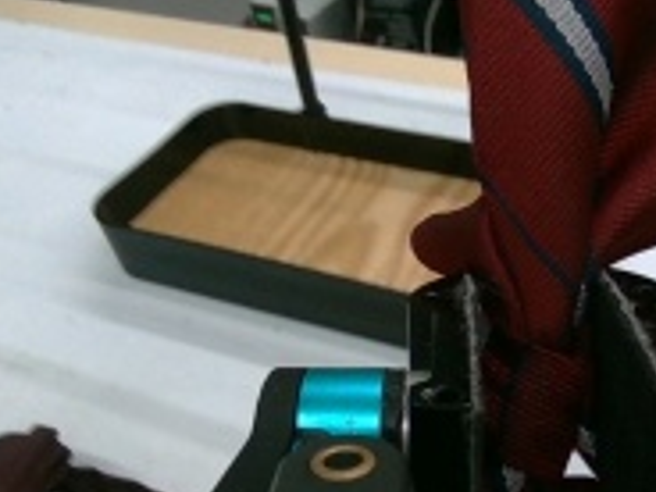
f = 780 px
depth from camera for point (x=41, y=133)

Looks like 45.6 centimetres.

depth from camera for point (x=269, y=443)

Looks like 7.8 centimetres.

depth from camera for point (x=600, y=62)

Looks like 9.2 centimetres.

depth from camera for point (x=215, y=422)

Looks like 27.8 centimetres.

